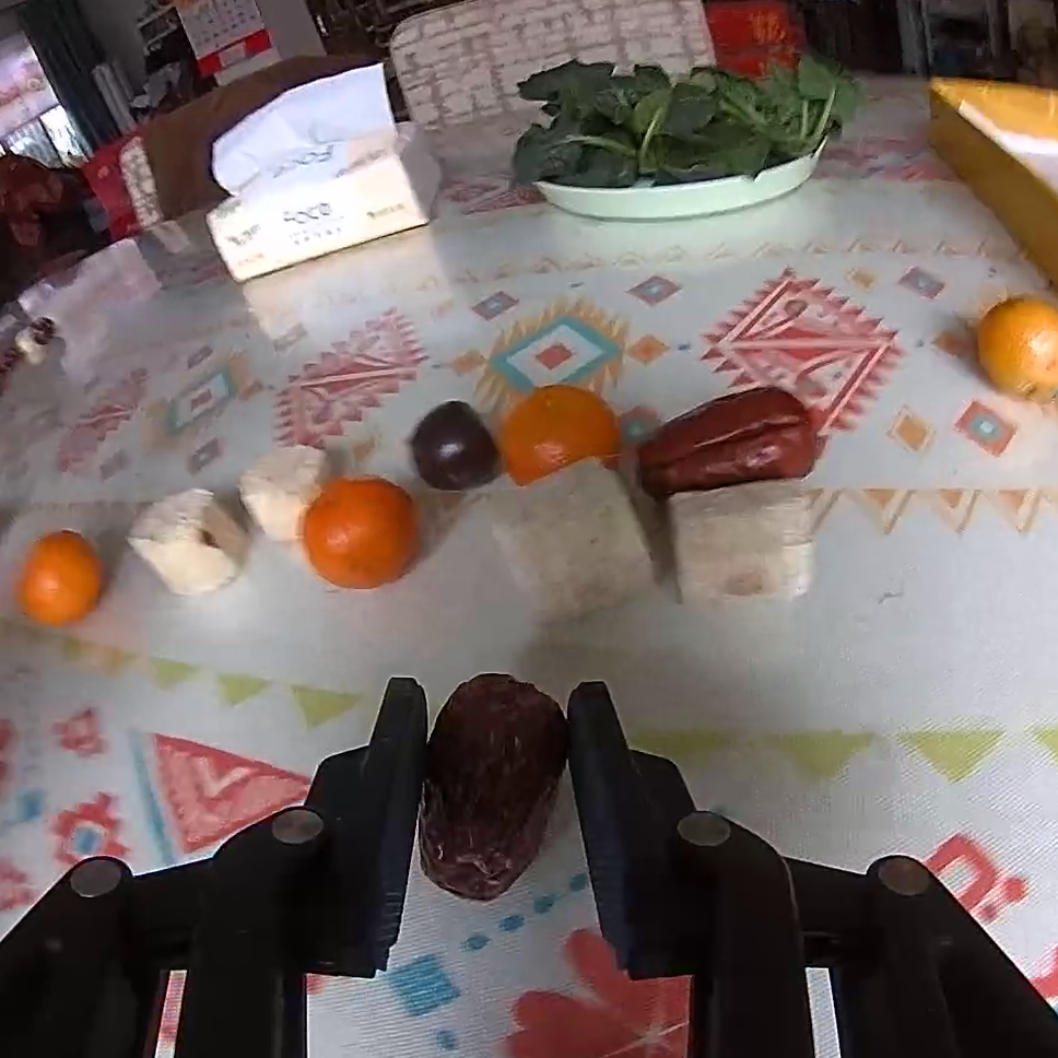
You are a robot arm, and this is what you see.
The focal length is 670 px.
Rebuilding this photo as paper cutout layers, should the large red date @ 727,441 be placed behind the dark red date @ 493,780?
1: no
2: yes
2

Starting at the large red date @ 727,441 and applying the offset to the dark plum twice, on which side of the dark plum do you land, left or right?
1: right
2: left
2

Which direction, left or right in the image, do you nudge the large red date @ 727,441 to move it nearer the dark plum?
1: right
2: left
2

Turning the picture 90 degrees anticlockwise into portrait, which half would hold the tissue box @ 325,207, the bottom or top?
1: top
2: bottom
2

